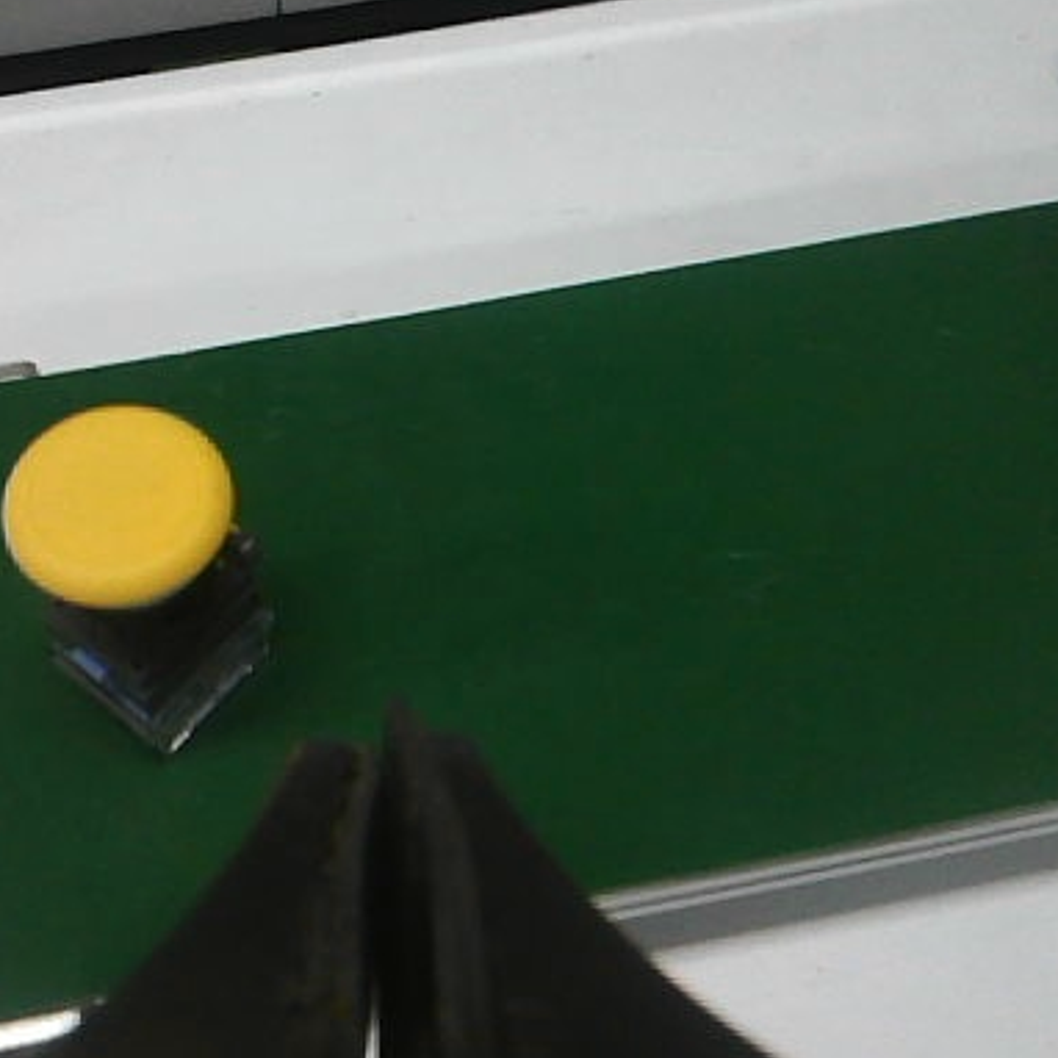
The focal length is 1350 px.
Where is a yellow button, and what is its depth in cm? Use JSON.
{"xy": [117, 499], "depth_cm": 22.0}
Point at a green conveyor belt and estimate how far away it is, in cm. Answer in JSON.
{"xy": [765, 574], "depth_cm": 29.9}
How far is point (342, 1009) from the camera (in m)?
0.077
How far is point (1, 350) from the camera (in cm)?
41.3
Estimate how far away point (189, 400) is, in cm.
32.3
